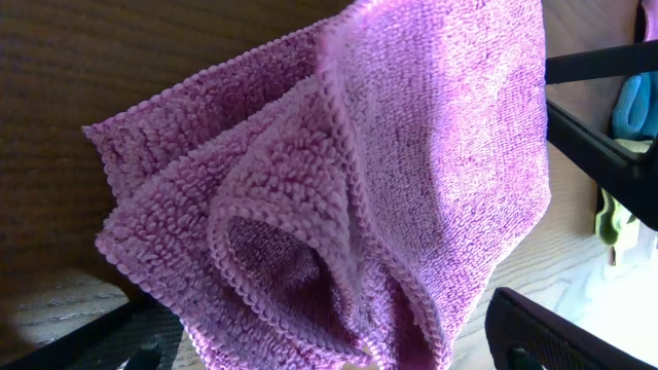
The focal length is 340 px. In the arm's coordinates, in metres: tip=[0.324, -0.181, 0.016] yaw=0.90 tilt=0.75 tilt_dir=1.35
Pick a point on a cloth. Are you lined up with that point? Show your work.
Cloth: pixel (635, 108)
Going straight down, the gripper lands at: (274, 270)
Offset right in the image ~ 0.429 m
Offset up in the image ~ 0.079 m
Image right, in the arm's axes = (cos(yaw), sin(yaw)) = (cos(0.90), sin(0.90)) = (0.622, 0.783)
Image up, in the arm's axes = (-sin(yaw), cos(yaw)) = (-0.783, 0.622)
Move = offset right * image right + offset up * image up = 0.429 * (0.622, 0.783) + 0.079 * (-0.783, 0.622) = (0.205, 0.385) m
Target = tip + move = (0.324, -0.181) + (0.205, 0.385) = (0.529, 0.204) m
Distance to move = sqrt(0.205**2 + 0.385**2) = 0.436 m
Lined up (within 0.02 m)? 0.436 >= 0.02, so no
